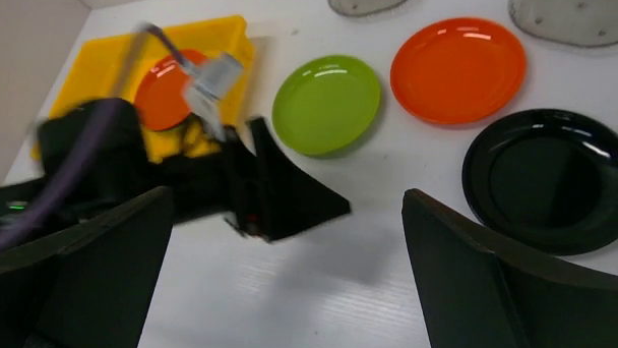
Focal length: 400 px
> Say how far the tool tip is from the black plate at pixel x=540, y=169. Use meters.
0.35 m.
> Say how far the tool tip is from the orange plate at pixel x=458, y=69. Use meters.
0.40 m.
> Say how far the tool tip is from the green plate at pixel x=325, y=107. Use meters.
0.40 m.
